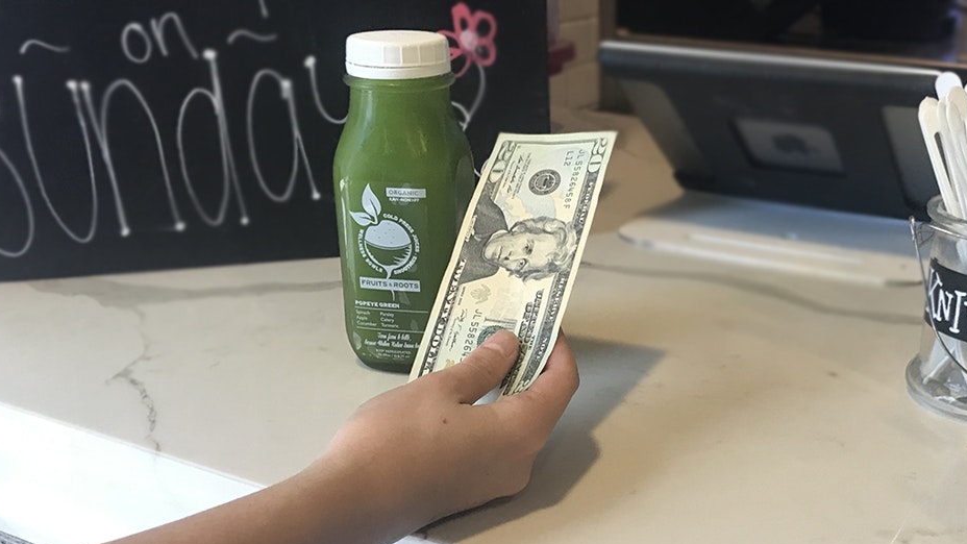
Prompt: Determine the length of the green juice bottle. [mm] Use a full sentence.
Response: Measured end to end, the green juice bottle is approximately 168mm.

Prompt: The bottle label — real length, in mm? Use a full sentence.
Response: The real-world length of the bottle label comes to approximately 90mm.

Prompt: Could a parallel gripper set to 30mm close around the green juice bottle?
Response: no

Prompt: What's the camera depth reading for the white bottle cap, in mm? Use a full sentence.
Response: The white bottle cap lies at roughly 729mm from the camera.

